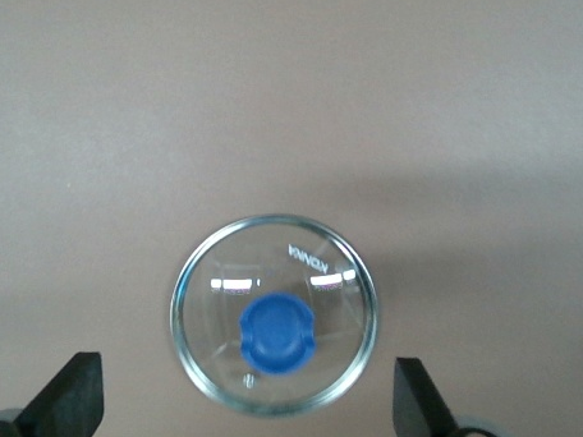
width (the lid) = 17.2 cm
